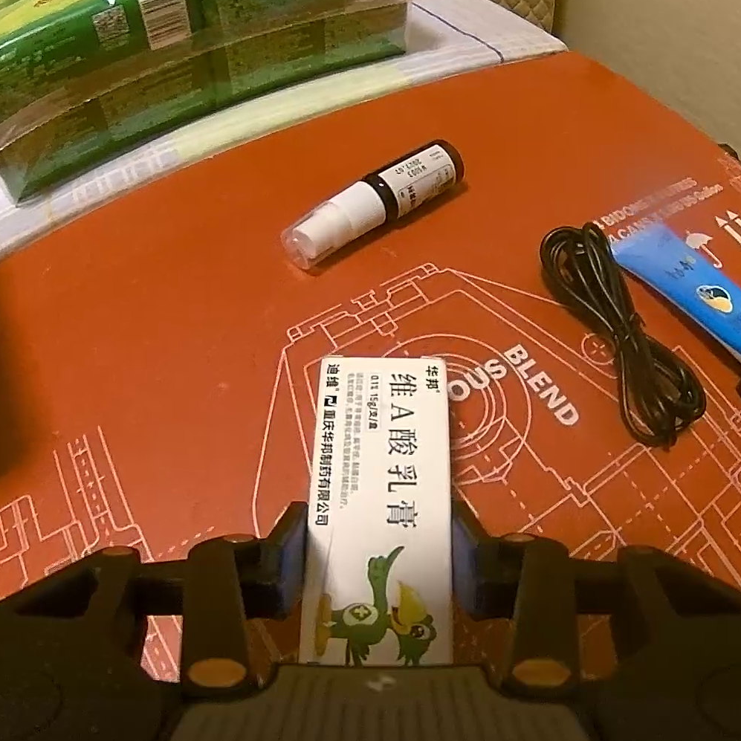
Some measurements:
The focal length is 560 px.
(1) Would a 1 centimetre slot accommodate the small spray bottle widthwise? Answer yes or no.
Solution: No.
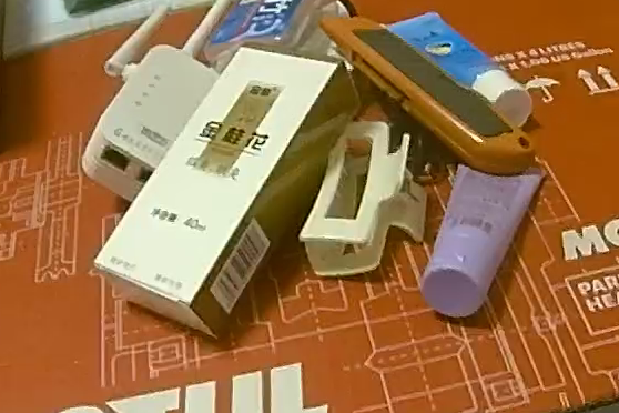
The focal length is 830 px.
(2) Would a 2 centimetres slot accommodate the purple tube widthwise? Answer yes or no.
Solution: No.
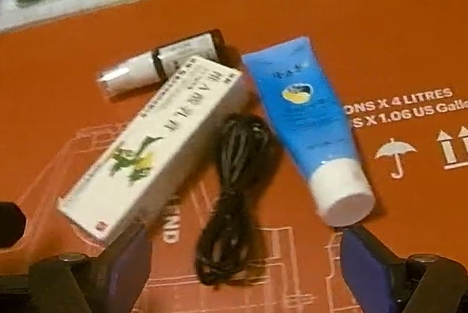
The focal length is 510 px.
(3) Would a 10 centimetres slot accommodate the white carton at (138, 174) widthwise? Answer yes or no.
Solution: Yes.
